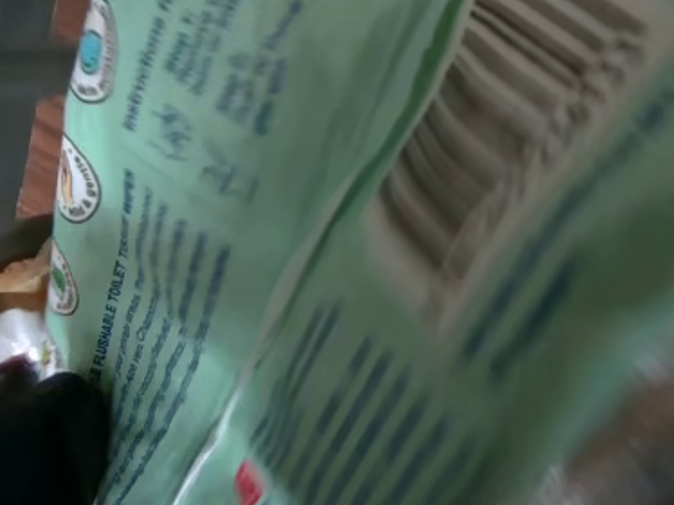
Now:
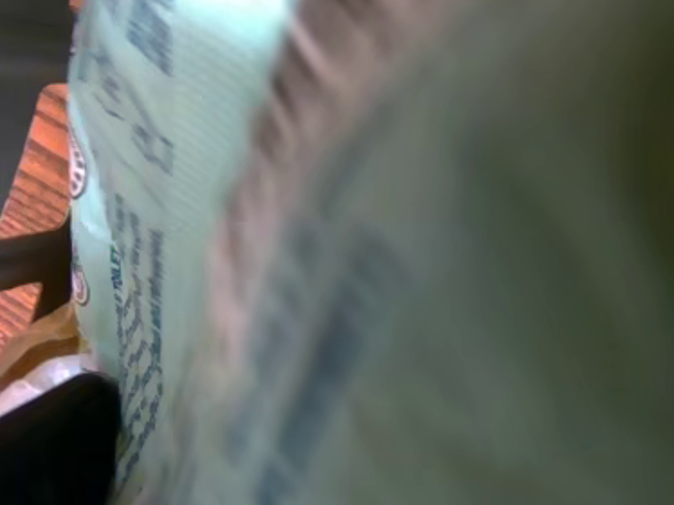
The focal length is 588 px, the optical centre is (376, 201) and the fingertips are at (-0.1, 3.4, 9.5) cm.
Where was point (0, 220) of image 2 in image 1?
[18, 205]
